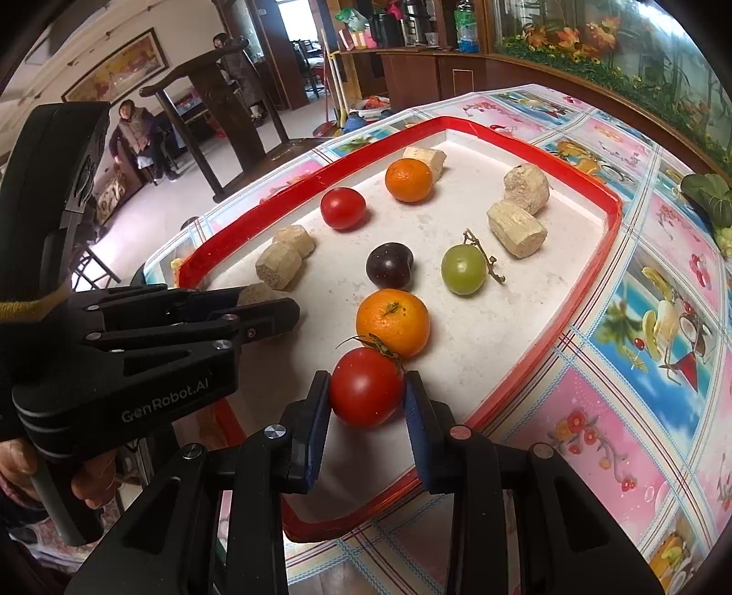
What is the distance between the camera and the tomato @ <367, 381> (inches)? 4.0 in.
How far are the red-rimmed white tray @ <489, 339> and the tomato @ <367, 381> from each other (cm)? 7.1 cm.
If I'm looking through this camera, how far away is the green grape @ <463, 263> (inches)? 5.4 in.
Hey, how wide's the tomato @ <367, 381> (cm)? 2.9 cm.
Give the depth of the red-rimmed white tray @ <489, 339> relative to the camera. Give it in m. 0.134 m.
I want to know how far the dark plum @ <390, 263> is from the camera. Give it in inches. 5.7 in.
